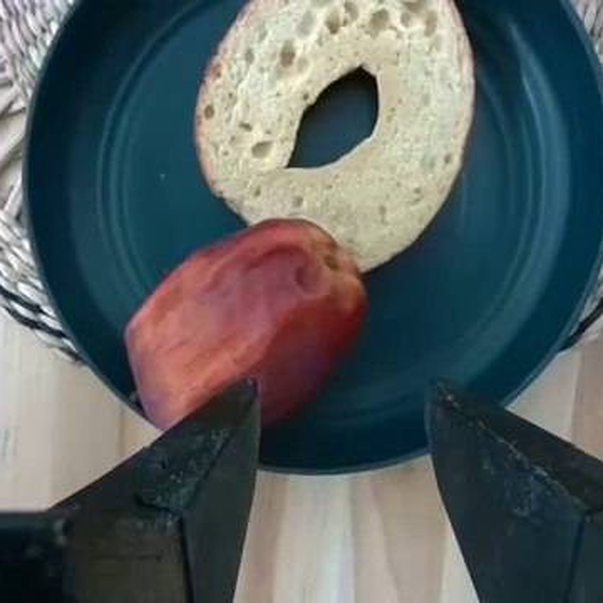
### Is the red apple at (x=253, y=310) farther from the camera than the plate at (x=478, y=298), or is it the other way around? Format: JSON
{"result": "plate"}

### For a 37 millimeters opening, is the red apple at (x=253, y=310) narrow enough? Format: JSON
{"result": false}

